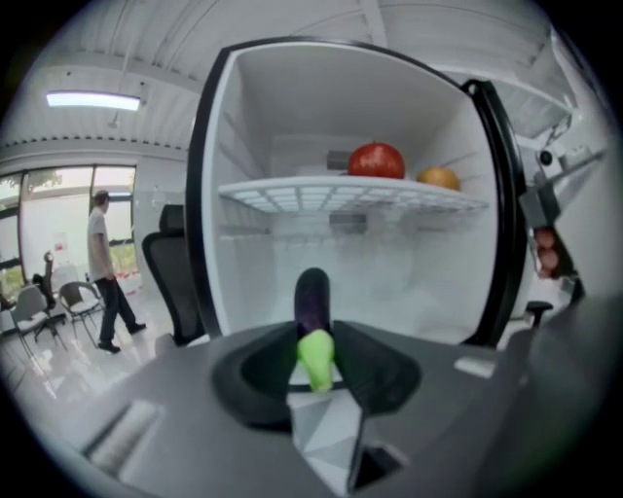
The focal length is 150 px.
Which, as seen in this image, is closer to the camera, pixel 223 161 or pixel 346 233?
pixel 223 161

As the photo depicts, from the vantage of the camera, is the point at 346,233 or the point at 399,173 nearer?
the point at 399,173

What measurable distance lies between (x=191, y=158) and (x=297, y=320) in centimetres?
17.3

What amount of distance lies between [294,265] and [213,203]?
0.757 ft

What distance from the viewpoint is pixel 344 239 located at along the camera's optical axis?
1.069ft

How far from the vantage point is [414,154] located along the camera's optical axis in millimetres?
285

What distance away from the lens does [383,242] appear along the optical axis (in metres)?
0.331

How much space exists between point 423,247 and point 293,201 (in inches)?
12.36

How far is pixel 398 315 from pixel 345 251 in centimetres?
17.4

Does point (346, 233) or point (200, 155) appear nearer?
point (200, 155)

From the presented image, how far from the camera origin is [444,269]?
24.0 cm

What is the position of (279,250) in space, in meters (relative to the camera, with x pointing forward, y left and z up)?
(0.318, 0.072, -0.004)

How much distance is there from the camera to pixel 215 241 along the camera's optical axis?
11.6 centimetres

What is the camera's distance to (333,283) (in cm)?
33.3

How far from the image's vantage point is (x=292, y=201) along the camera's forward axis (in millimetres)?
190

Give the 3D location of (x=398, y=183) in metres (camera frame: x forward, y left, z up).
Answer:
(0.120, -0.081, 0.062)

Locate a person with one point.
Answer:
(102, 272)

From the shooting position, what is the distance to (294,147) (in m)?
0.292

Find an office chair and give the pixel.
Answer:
(171, 276)
